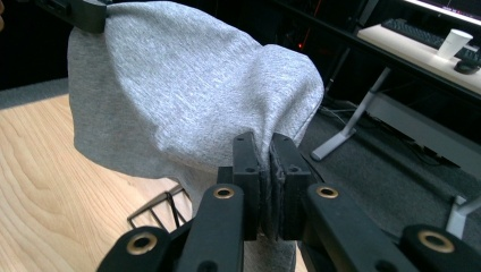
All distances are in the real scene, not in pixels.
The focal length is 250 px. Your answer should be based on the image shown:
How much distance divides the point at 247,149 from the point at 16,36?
130.6 cm

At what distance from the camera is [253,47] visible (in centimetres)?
18.8

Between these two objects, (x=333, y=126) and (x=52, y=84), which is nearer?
(x=52, y=84)

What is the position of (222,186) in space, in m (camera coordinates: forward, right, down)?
(0.072, -0.005, 0.015)

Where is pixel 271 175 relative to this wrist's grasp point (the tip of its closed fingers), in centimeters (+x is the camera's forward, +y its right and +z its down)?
(-2.3, 0.3, 0.8)

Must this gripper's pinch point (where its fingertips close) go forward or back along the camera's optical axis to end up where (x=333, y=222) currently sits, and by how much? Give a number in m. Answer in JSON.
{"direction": "back", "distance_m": 0.054}

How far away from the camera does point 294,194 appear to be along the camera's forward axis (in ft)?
0.253

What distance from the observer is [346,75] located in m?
1.899

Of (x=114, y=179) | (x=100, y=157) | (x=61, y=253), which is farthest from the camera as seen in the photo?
(x=114, y=179)

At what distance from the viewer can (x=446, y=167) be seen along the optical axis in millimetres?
1718

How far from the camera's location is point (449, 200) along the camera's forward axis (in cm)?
147.5

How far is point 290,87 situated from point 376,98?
5.151 feet

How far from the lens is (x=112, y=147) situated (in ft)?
0.620

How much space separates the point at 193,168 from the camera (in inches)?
5.93

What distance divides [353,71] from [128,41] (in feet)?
6.468

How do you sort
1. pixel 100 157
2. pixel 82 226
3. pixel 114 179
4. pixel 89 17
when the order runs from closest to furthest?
1. pixel 89 17
2. pixel 100 157
3. pixel 82 226
4. pixel 114 179

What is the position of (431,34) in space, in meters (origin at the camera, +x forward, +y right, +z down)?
(1.157, 0.906, -0.479)

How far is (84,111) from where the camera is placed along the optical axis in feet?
0.614

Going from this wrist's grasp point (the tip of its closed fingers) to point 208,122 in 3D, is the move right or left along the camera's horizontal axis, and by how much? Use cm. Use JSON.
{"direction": "left", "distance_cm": 2.8}

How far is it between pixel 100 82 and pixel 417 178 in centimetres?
188.1

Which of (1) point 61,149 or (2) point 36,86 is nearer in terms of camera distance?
(1) point 61,149

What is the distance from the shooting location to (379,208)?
1.319 metres

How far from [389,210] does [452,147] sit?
18.98 inches

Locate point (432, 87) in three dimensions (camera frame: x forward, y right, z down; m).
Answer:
(0.816, 0.643, -0.160)

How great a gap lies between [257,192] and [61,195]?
1.331 ft

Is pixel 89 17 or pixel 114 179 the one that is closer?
pixel 89 17

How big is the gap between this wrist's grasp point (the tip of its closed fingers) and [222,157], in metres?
0.020
